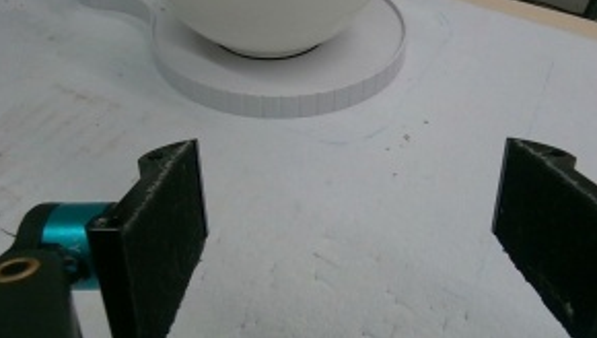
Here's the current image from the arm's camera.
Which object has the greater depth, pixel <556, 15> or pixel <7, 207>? Pixel <556, 15>
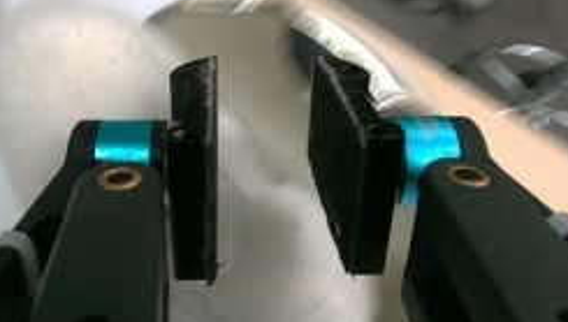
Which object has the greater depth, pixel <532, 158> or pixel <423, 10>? Pixel <423, 10>
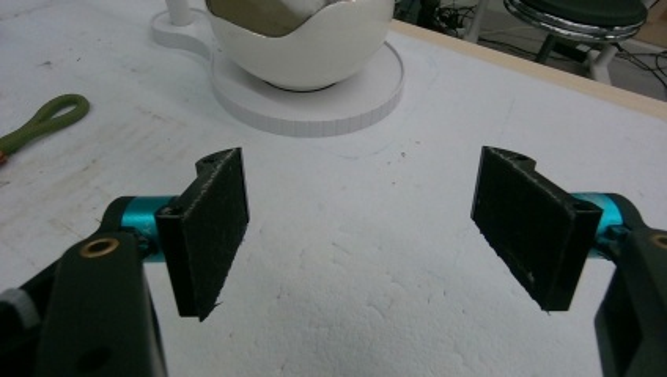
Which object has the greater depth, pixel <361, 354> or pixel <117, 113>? Pixel <117, 113>
